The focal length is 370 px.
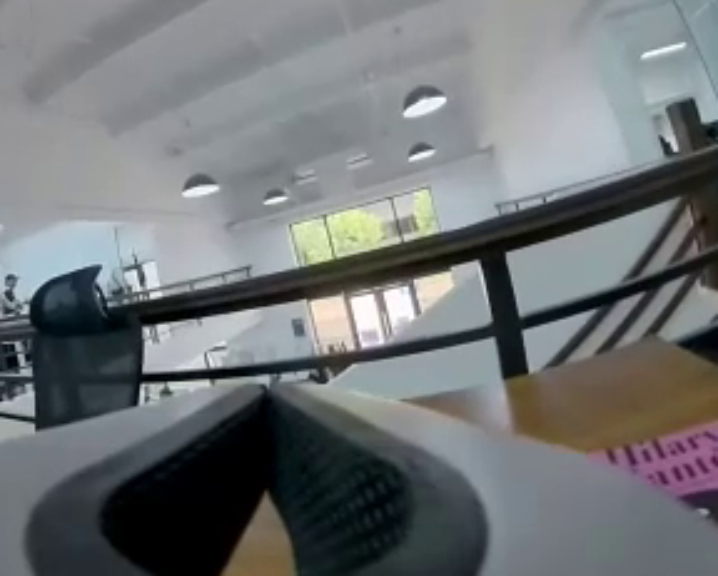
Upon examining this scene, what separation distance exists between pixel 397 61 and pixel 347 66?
73.1 centimetres

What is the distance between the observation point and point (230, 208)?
19.345 ft

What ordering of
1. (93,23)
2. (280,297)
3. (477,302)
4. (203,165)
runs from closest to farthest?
(280,297), (477,302), (93,23), (203,165)

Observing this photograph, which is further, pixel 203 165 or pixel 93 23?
pixel 203 165

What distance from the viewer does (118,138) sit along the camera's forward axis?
4.341 meters

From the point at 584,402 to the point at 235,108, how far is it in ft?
17.728

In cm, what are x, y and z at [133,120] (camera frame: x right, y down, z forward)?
(-300.1, -218.9, 410.0)

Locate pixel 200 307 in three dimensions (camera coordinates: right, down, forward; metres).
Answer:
(-0.405, 0.063, 0.931)

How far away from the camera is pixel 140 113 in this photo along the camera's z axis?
4.061 m

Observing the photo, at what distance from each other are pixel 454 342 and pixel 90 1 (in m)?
3.927

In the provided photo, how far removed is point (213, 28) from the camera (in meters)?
3.207

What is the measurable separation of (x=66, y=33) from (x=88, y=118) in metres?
1.645

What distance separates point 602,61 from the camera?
2.712m

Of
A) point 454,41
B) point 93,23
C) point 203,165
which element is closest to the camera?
point 93,23

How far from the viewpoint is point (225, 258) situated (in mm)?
5837

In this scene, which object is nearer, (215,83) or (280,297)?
(280,297)

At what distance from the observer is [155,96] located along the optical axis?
3.975 metres

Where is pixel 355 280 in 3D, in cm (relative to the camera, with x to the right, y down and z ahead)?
(-0.8, -1.6, 87.2)

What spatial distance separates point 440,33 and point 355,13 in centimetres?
136.3

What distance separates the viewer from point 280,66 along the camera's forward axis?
4132mm

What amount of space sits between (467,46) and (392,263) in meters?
5.346

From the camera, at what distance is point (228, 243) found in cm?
588.1

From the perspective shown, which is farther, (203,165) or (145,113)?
(203,165)
